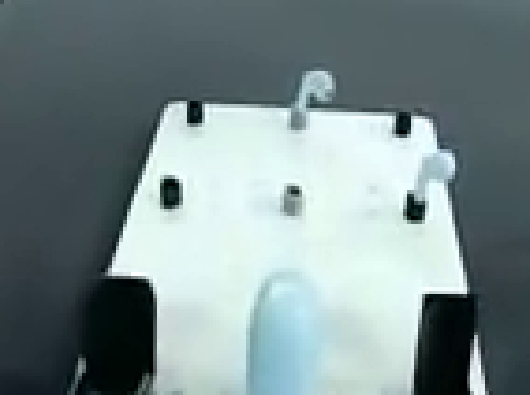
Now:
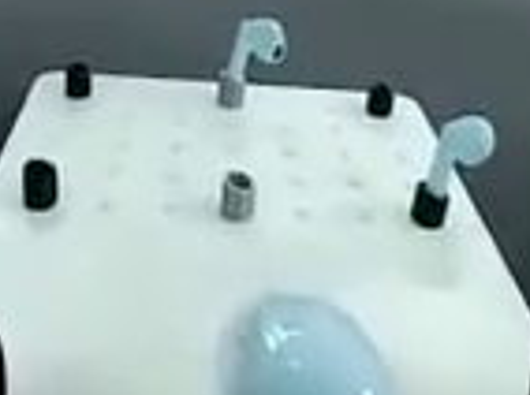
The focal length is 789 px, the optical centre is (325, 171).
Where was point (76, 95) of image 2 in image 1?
[193, 121]
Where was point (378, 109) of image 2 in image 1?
[401, 130]
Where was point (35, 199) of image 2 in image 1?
[168, 202]
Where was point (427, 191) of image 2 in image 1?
[413, 198]
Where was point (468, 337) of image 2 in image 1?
[421, 296]
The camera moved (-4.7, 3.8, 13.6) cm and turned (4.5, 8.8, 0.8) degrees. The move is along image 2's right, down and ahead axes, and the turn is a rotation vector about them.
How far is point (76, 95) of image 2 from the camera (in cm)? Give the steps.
In image 1: (193, 121)
Lens distortion: too large to triangulate
Depth by eye ≈ 29.5 cm
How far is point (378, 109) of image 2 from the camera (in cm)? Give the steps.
In image 1: (401, 130)
Lens distortion: small
With the camera's turn undone = (401, 130) rotated by (-4.5, -8.8, -0.8) degrees = (279, 192)
Disparity in x = 279 − 378 = -99 px
Pixels from centre = 279 − 325 = -46 px
Depth = (focal length × move right − pixels from centre × move ahead) ÷ disparity = (789 × (-4.7) − (-46) × 13.6) ÷ (-99) = (-3708.3 − (-625.6)) ÷ (-99) = -3082.7 ÷ (-99) = 31.1 cm
